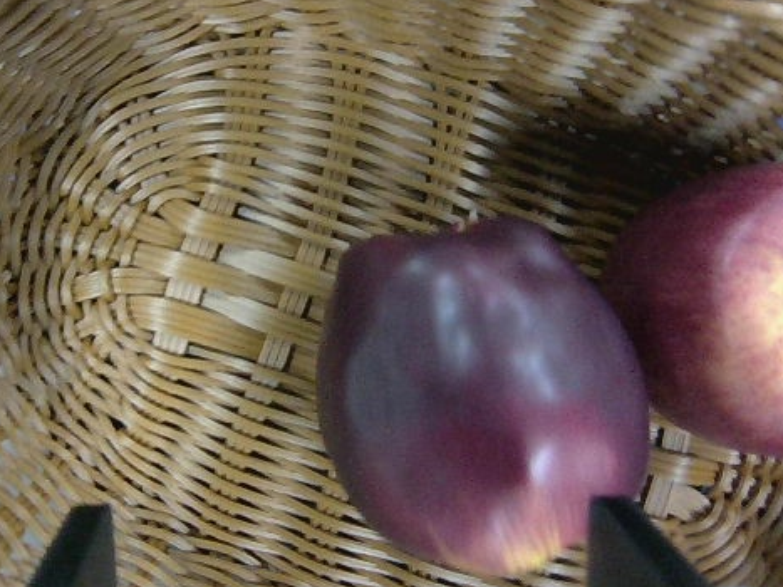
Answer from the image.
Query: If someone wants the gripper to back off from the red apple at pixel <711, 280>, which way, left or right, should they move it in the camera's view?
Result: Left
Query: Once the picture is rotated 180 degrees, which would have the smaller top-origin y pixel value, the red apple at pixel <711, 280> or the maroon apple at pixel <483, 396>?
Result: The maroon apple
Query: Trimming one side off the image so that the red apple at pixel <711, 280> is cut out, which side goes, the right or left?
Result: Right
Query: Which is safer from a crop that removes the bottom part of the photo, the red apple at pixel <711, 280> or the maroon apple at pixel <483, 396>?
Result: The red apple
